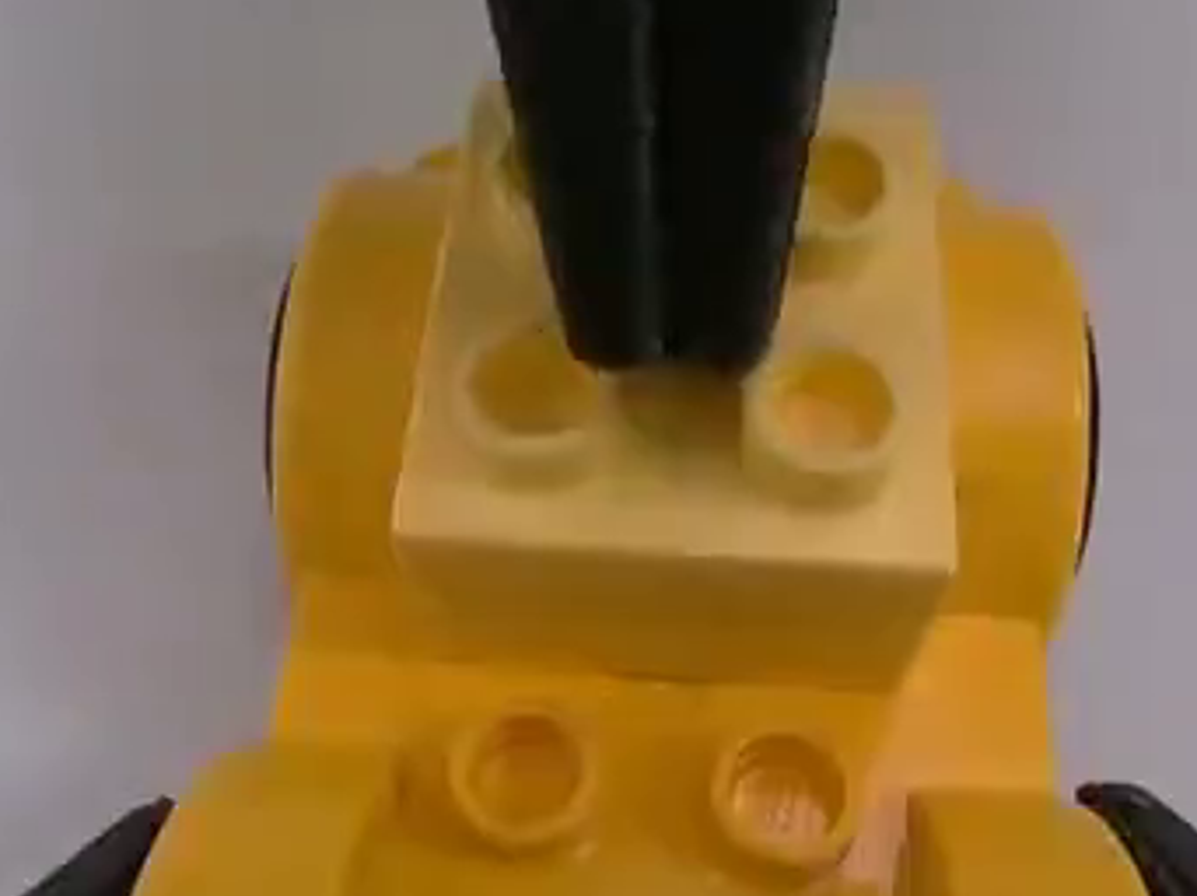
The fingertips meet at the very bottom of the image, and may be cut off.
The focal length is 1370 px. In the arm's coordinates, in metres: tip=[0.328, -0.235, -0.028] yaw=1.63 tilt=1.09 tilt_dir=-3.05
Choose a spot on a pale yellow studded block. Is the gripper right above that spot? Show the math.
Pale yellow studded block: pixel (677, 579)
Where the gripper would land: (635, 869)
Offset right in the image: about 0.004 m
Offset up in the image: about 0.009 m
Image right, in the arm's axes = (cos(yaw), sin(yaw)) = (cos(1.63), sin(1.63)) = (-0.059, 0.998)
Image up, in the arm's axes = (-sin(yaw), cos(yaw)) = (-0.998, -0.059)
Move = offset right * image right + offset up * image up = 0.004 * (-0.059, 0.998) + 0.009 * (-0.998, -0.059) = (-0.009, 0.003) m
New position = tip + move = (0.328, -0.235) + (-0.009, 0.003) = (0.319, -0.232) m
Distance to move = sqrt((-0.009)^2 + 0.003^2) = 0.009 m
Lined up (within 0.02 m)? 0.009 < 0.02, so yes
